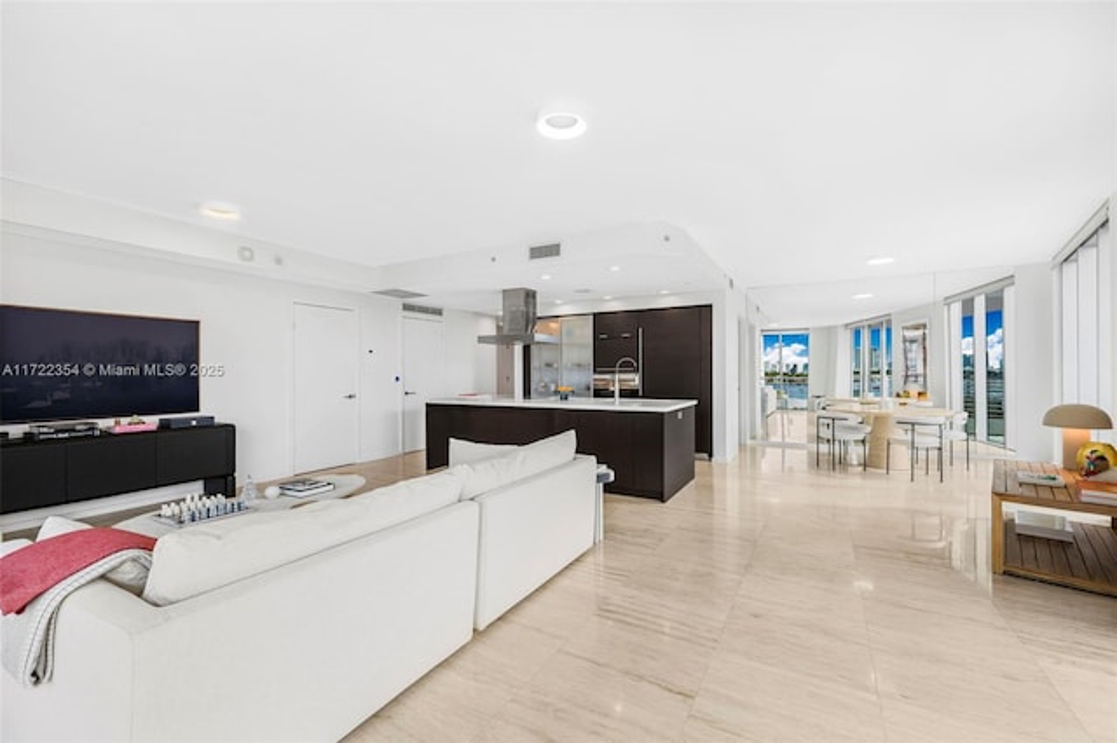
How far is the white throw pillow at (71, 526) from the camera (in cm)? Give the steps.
Edges: (41, 524), (148, 570)
Physical span: about 33.7 cm
Span in pixels = sqrt((148 - 41)^2 + (570 - 524)^2) = 116 px
Focal length: about 500 px
Depth = focal length * physical span / span in pixels = 500 * 33.7 / 116 = 145.3 cm
